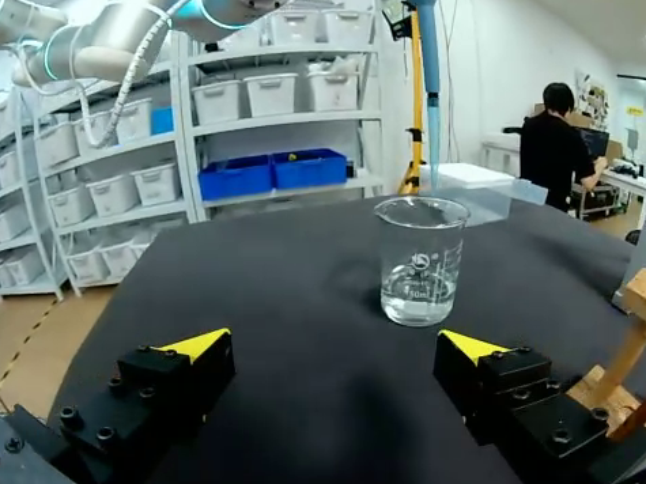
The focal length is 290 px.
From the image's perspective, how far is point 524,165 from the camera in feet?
4.17

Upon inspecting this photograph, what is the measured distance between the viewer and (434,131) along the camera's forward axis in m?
0.17

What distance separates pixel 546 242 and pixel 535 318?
0.17 m

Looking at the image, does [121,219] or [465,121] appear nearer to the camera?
[121,219]

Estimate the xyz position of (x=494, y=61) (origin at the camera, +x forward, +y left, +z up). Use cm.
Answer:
(202.2, -165.8, 175.8)

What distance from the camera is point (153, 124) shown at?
1.37 meters

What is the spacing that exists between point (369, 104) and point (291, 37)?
2.555 feet

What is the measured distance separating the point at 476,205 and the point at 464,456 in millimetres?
329

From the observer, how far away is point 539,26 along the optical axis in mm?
1900

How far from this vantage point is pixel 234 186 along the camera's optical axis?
1.50m

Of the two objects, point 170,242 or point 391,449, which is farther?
point 170,242

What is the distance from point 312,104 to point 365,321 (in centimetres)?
157.5

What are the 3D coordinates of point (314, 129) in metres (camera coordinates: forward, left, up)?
(2.049, 0.067, 0.843)

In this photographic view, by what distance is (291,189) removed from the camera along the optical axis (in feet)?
5.17

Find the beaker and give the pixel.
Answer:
(423, 257)

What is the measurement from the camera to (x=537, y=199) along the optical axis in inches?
14.93

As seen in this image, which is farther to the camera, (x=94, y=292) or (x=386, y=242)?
(x=94, y=292)

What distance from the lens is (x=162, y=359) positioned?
0.07 meters
